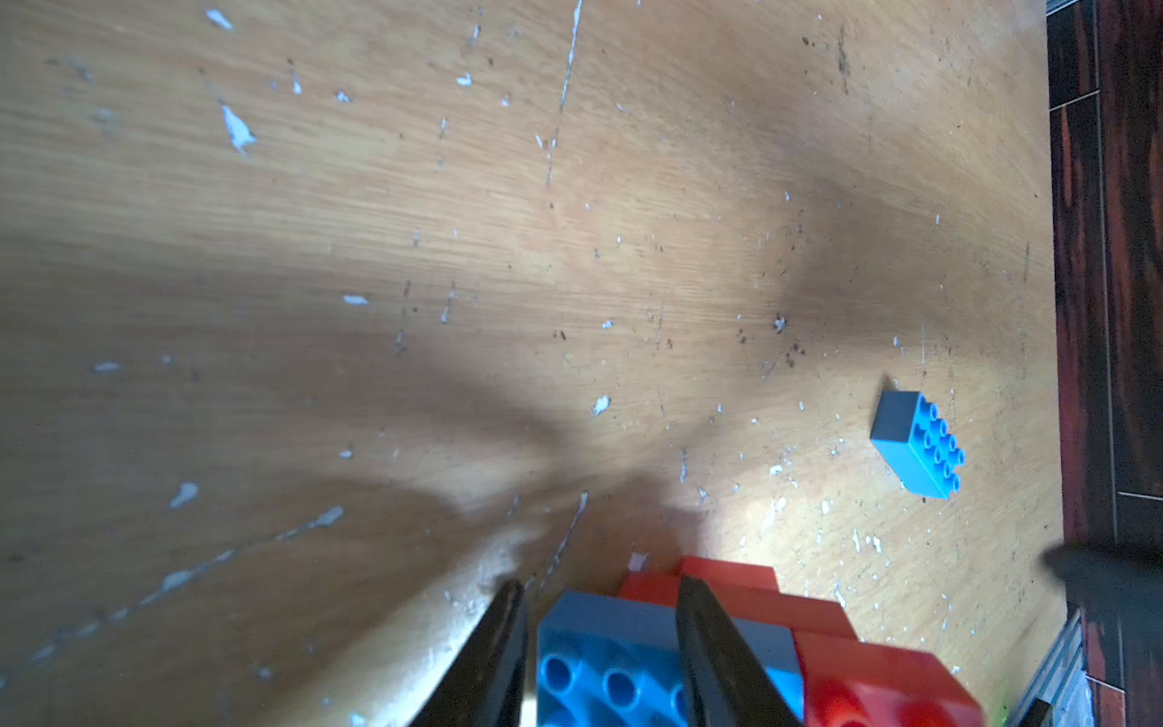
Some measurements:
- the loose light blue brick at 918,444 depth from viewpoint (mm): 222
